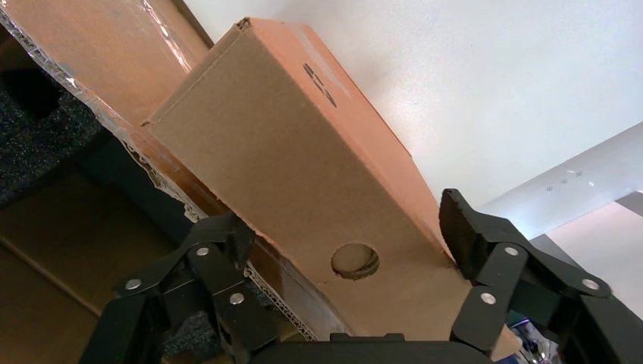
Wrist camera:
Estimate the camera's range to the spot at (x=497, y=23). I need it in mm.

268

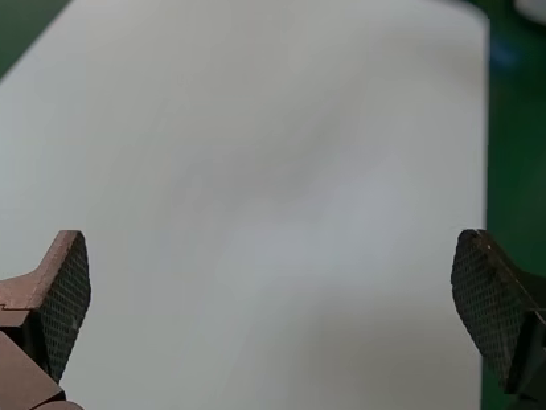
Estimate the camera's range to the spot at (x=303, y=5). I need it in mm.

883

